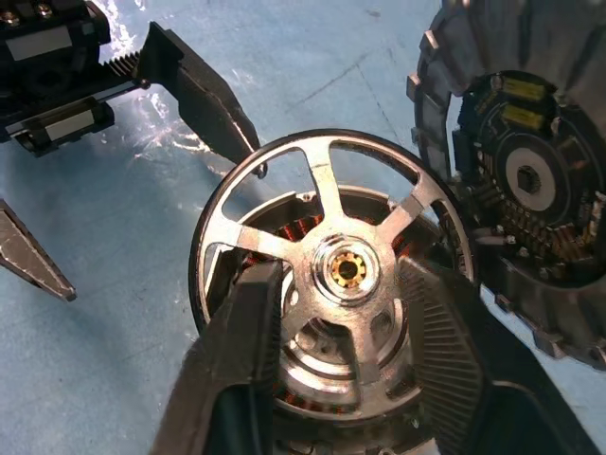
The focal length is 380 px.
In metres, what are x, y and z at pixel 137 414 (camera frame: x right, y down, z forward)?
(-0.061, 0.071, 0.141)

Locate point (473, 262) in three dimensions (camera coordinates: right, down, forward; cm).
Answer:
(5.4, 1.0, 11.4)

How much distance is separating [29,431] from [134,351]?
4.4cm

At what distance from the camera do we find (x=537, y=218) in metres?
0.10

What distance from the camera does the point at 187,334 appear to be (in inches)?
6.12

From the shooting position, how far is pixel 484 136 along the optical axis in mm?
107

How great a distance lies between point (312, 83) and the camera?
0.749ft

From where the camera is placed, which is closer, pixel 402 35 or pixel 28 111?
pixel 28 111

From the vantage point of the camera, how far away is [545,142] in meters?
0.09

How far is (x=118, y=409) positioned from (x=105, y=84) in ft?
0.42

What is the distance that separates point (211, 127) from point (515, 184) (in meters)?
0.12

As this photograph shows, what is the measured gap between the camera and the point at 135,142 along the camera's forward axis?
201 mm

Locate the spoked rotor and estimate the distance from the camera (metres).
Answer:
(327, 190), 0.111 metres

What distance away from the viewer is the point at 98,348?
0.496 feet

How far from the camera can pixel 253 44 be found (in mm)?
244

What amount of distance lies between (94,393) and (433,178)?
5.81 inches

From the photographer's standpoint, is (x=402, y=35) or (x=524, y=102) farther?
(x=402, y=35)

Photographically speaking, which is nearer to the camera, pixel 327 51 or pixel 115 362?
pixel 115 362
